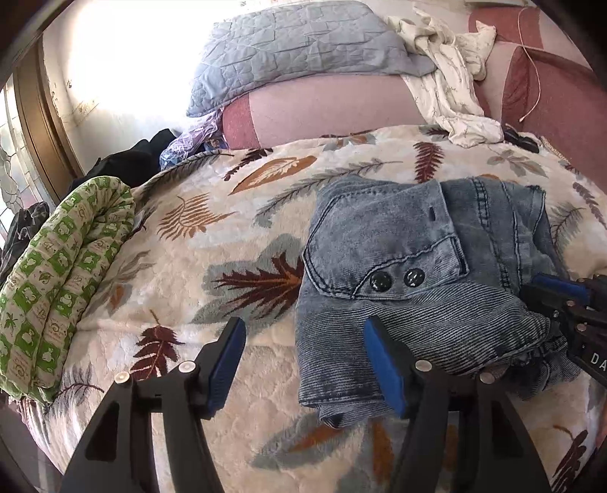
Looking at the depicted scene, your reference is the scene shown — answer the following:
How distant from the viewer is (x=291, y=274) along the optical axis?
22.2 cm

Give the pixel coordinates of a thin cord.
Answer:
(539,82)

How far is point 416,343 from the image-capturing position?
10.2 centimetres

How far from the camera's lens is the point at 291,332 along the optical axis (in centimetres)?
16.8

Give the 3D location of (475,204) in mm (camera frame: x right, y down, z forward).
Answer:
(147, -48, 153)

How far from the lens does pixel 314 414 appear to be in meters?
0.123

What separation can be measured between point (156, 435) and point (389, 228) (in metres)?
0.243

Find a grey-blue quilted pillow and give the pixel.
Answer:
(300,49)

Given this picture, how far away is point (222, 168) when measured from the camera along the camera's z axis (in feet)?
1.630

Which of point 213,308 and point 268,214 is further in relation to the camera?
point 268,214

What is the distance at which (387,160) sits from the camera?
357 mm

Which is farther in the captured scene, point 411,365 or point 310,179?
point 310,179

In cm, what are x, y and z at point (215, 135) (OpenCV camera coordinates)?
(-24.2, -35.1, 54.8)

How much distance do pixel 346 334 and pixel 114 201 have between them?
50.7 centimetres

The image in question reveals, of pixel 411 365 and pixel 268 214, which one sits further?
pixel 268 214

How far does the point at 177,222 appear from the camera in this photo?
1.169 feet

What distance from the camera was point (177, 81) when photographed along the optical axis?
58.6 centimetres

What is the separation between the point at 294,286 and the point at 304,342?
0.266 feet

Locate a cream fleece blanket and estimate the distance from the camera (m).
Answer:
(228, 235), 0.293 m

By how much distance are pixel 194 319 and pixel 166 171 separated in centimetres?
43.7
